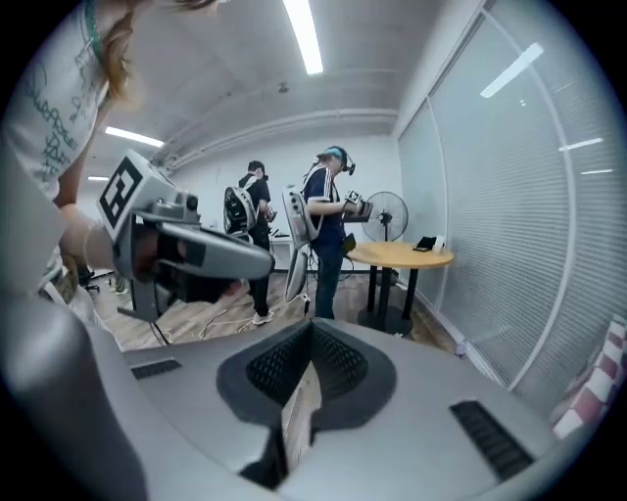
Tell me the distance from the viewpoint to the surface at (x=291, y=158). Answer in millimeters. 2635 millimeters
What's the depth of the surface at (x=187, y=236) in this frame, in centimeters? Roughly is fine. 10 centimeters
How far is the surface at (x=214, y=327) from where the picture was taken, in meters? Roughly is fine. 1.26 meters
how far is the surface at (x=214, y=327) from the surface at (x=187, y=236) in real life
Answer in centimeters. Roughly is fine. 171 centimeters
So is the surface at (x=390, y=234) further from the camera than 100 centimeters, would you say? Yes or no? yes
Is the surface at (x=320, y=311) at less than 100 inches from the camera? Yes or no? yes
